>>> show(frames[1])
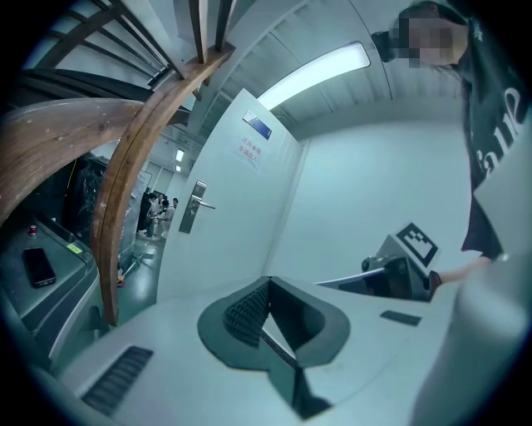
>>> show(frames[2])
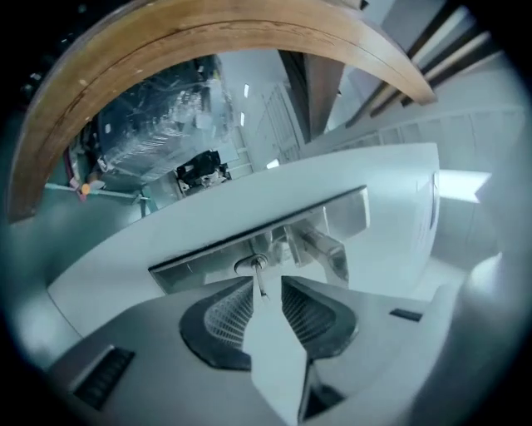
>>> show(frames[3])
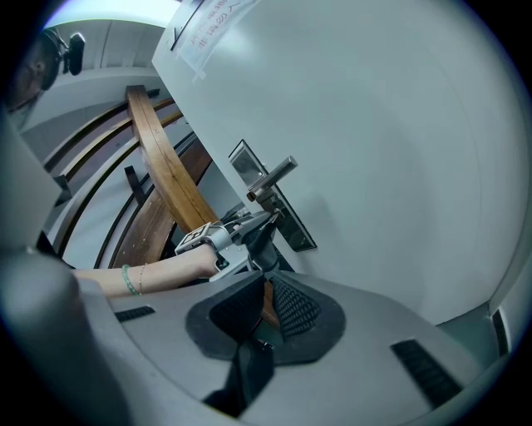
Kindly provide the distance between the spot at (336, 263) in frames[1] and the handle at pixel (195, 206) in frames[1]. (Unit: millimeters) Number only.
1043

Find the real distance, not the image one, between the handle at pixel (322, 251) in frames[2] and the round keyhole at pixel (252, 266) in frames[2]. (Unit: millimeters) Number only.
80

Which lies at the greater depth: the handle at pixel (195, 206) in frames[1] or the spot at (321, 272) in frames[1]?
spot at (321, 272) in frames[1]

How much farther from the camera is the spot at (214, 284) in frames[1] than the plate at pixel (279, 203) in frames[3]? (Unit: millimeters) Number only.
580

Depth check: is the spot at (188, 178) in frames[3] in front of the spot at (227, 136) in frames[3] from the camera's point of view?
No.

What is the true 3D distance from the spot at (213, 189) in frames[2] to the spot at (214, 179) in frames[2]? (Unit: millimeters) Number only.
3117

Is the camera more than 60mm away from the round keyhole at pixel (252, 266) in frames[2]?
Yes.

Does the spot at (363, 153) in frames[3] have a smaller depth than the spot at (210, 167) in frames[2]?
Yes.

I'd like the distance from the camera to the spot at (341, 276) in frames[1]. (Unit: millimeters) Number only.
752

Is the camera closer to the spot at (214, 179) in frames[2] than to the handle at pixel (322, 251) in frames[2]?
No.

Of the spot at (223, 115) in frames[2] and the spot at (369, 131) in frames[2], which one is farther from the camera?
spot at (369, 131) in frames[2]

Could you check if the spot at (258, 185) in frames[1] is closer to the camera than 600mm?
No.

